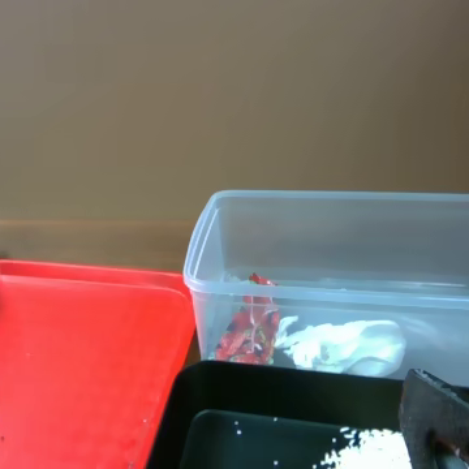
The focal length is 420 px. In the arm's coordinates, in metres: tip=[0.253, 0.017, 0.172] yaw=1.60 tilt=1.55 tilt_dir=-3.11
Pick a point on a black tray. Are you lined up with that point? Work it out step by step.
Black tray: pixel (309, 396)
Going straight down, the gripper lands: below the picture
Gap right in the picture ≈ 0.072 m
Gap up in the picture ≈ 0.148 m
Picture right, in the arm's axes = (cos(yaw), sin(yaw)) = (cos(1.60), sin(1.60)) = (-0.029, 1.000)
Picture up, in the arm's axes = (-sin(yaw), cos(yaw)) = (-1.000, -0.029)
Move = gap right · picture right + gap up · picture up = 0.072 · (-0.029, 1.000) + 0.148 · (-1.000, -0.029) = (-0.150, 0.068) m
Goal = tip + move = (0.253, 0.017) + (-0.150, 0.068) = (0.103, 0.085) m
Distance to move = √((-0.150)² + 0.068²) = 0.165 m
Lined up (within 0.02 m)? 0.165 ≥ 0.02, so no
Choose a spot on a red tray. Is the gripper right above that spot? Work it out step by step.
Red tray: pixel (74, 331)
Going straight down, the gripper lands: below the picture
Gap right in the picture ≈ -0.127 m
Gap up in the picture ≈ 0.254 m
Picture right, in the arm's axes = (cos(yaw), sin(yaw)) = (cos(1.60), sin(1.60)) = (-0.029, 1.000)
Picture up, in the arm's axes = (-sin(yaw), cos(yaw)) = (-1.000, -0.029)
Move = gap right · picture right + gap up · picture up = -0.127 · (-0.029, 1.000) + 0.254 · (-1.000, -0.029) = (-0.250, -0.134) m
Goal = tip + move = (0.253, 0.017) + (-0.250, -0.134) = (0.003, -0.117) m
Distance to move = √((-0.250)² + (-0.134)²) = 0.284 m
Lined up (within 0.02 m)? 0.284 ≥ 0.02, so no
